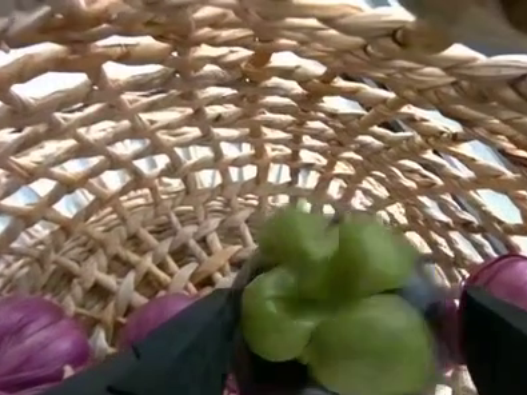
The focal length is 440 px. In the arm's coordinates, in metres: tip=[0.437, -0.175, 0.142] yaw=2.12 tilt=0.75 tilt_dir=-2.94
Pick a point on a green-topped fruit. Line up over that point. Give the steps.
Green-topped fruit: at (338, 320)
Spot straight below the gripper: (356, 310)
Offset right in the image ≈ -0.010 m
Offset up in the image ≈ -0.005 m
Image right, in the arm's axes = (cos(yaw), sin(yaw)) = (cos(2.12), sin(2.12)) = (-0.522, 0.853)
Image up, in the arm's axes = (-sin(yaw), cos(yaw)) = (-0.853, -0.522)
Move = offset right × image right + offset up × image up = -0.010 × (-0.522, 0.853) + (-0.005) × (-0.853, -0.522) = (0.009, -0.006) m
Target = tip + move = (0.437, -0.175) + (0.009, -0.006) = (0.446, -0.181) m
Distance to move = √(0.009² + (-0.006)²) = 0.011 m
Lined up already (within 0.02 m)? 0.011 < 0.02, so yes
